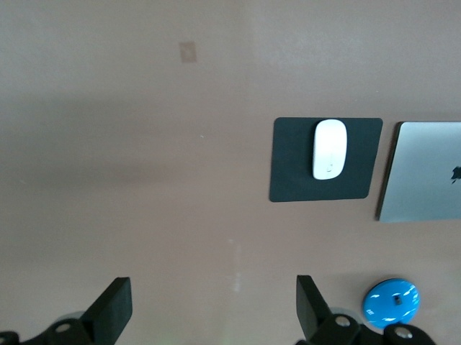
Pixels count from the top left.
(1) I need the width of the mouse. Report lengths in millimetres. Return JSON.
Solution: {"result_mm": 61}
